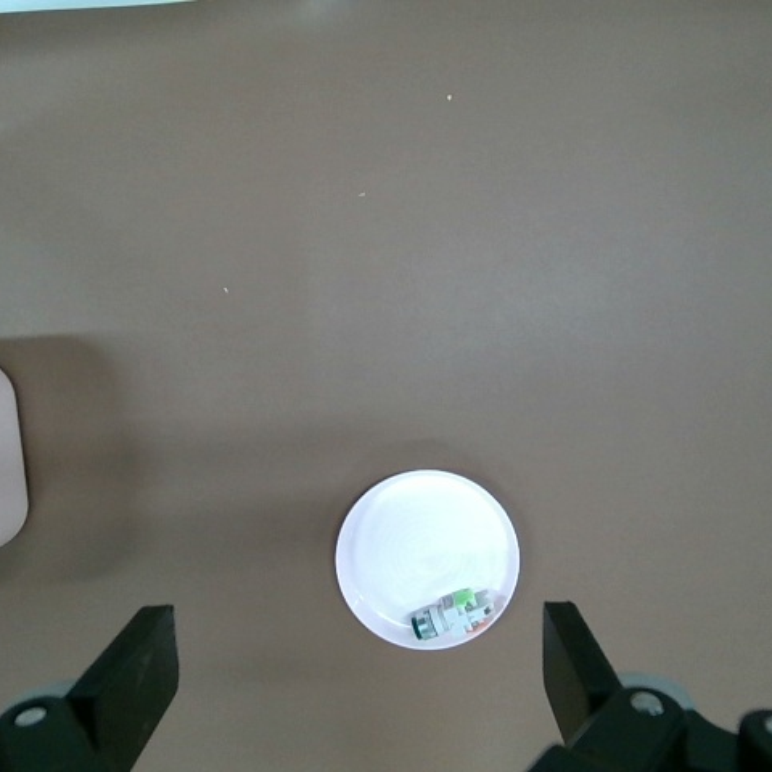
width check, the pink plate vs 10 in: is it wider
nope
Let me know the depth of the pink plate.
24.9 in
